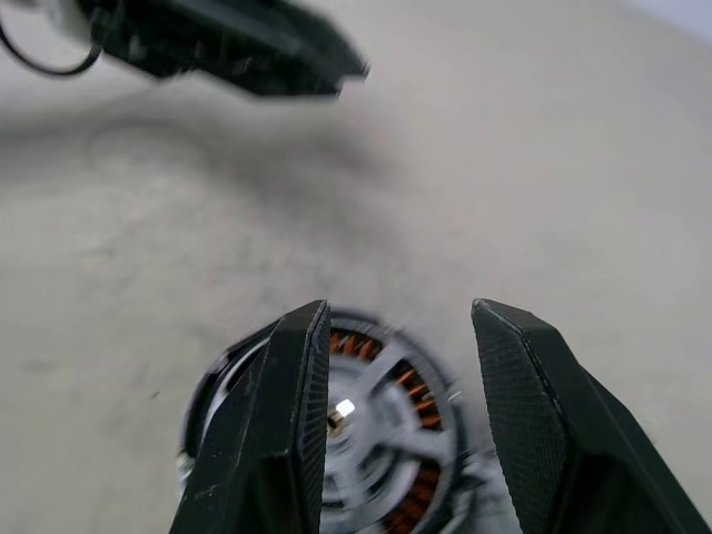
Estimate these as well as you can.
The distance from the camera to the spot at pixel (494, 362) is 0.09 meters.
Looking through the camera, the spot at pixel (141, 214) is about 0.22 meters away.
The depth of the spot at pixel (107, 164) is 0.23 meters.
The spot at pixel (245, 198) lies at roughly 0.23 meters from the camera.
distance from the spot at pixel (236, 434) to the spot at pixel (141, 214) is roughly 0.18 meters
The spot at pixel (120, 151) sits 0.24 meters from the camera.
